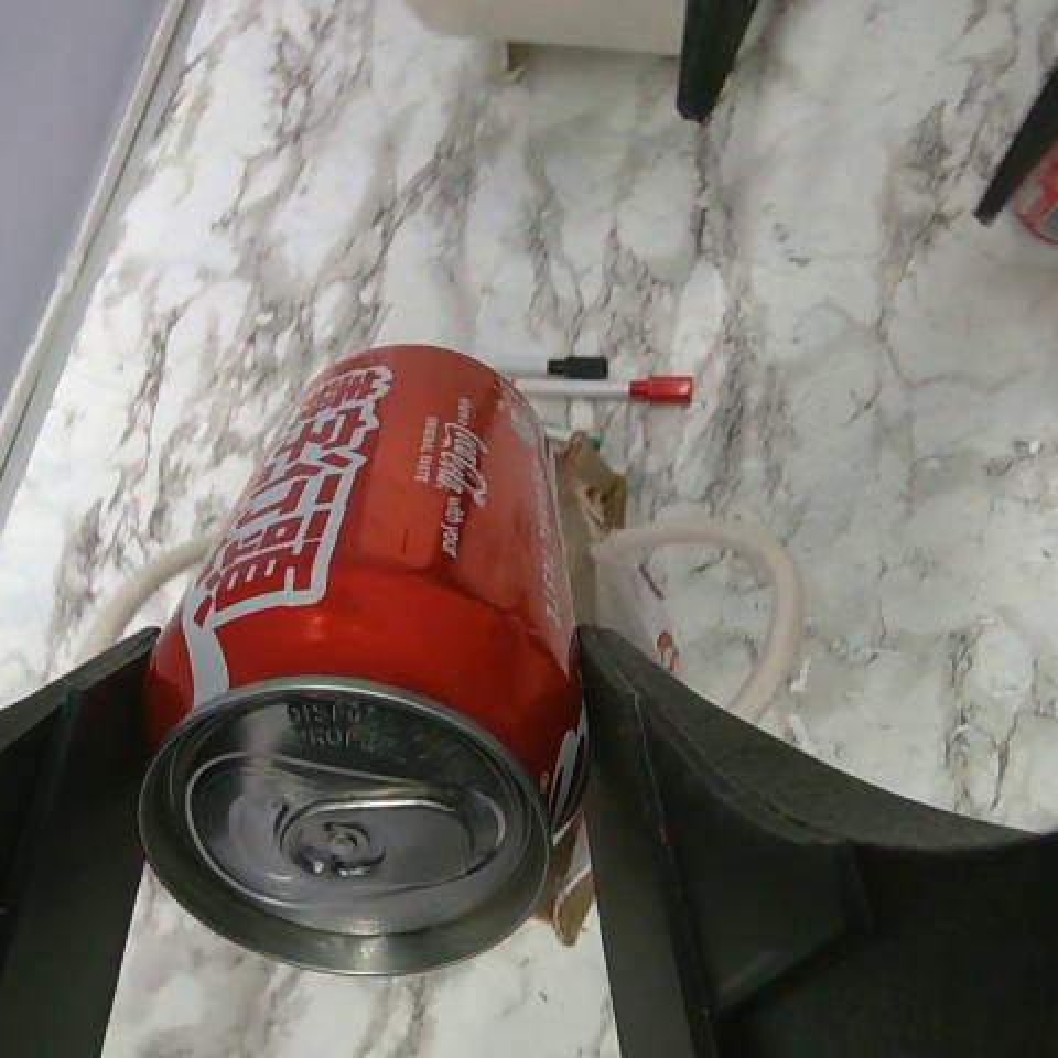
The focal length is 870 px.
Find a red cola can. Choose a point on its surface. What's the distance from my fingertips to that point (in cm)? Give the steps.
Where the fingertips would meet: at (371, 648), depth ≈ 14.9 cm
Red cola can: at (364, 688), depth ≈ 10.4 cm
Forward = object depth - fingertip depth = 10.4 - 14.9 = -4.5 cm
Right of the fingertips ≈ 0.1 cm
Down from the fingertips ≈ -0.1 cm
Straight-line distance = √(forward² + right² + down²) = √((-4.5)² + 0.1² + (-0.1)²) = 4.5 cm
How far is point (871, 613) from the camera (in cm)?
44.3
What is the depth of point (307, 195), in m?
0.579
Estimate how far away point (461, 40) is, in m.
0.558
